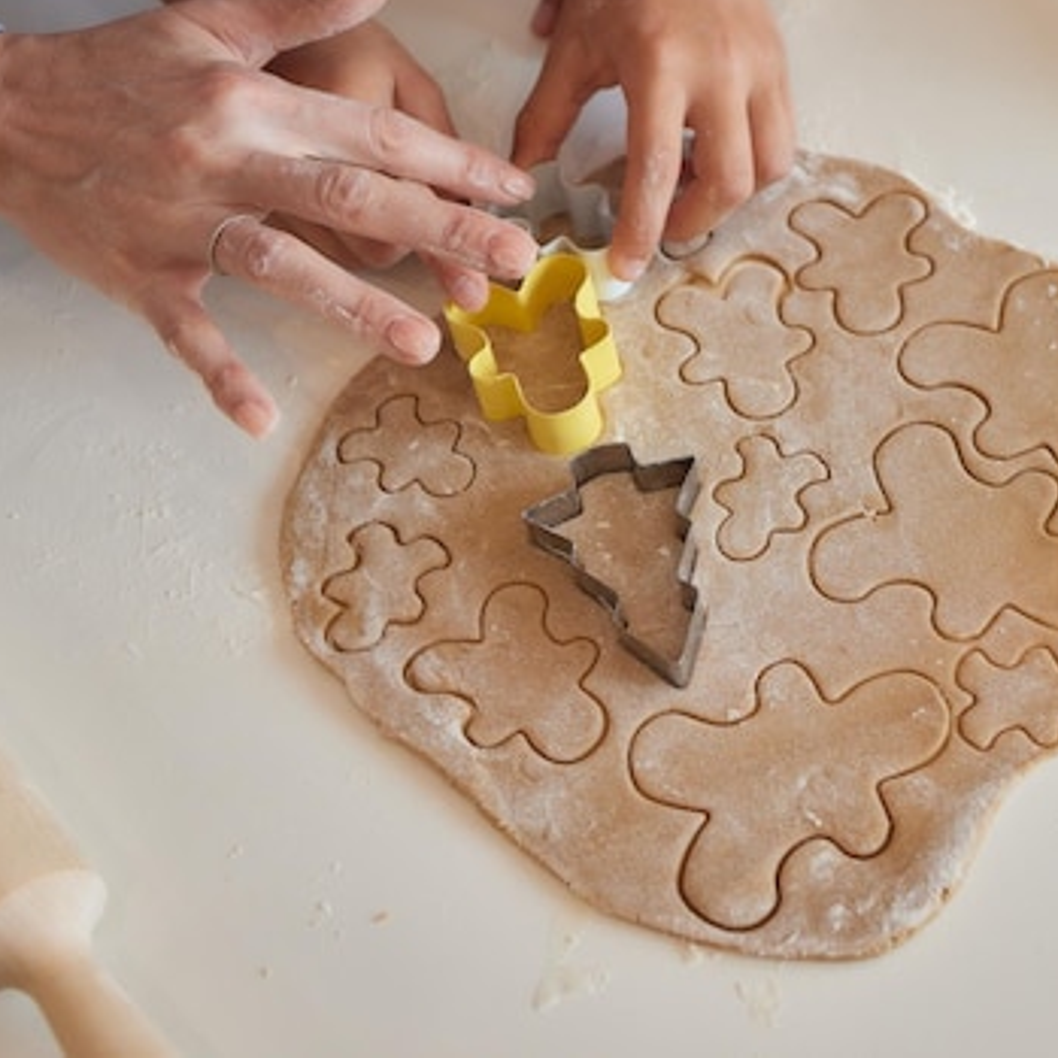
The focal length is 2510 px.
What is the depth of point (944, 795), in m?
0.75
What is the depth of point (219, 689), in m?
0.80
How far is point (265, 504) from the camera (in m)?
0.83
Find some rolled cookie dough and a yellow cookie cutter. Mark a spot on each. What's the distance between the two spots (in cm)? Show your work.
Rolled cookie dough: pixel (816, 571), depth ≈ 79.7 cm
Yellow cookie cutter: pixel (525, 319), depth ≈ 85.3 cm
Difference across the image ≈ 12.9 cm
Depth difference = 85.3 - 79.7 = 5.6 cm
Distance = √(difference across the image² + depth difference²) = √(12.9² + 5.6²) = 14.1 cm
